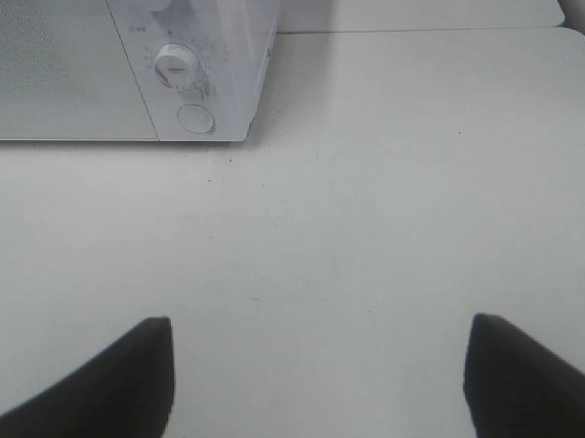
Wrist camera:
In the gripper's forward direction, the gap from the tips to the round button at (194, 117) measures 41.3 centimeters.
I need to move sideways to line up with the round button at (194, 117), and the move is 11.5 centimeters to the left.
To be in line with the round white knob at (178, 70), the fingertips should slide 11.5 centimeters to the left.
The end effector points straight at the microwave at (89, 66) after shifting 20.2 centimeters to the left and 3.5 centimeters up.
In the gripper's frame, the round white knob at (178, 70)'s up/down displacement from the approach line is 3.4 centimeters up.
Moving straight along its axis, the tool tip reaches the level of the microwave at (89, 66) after 39.7 centimeters.
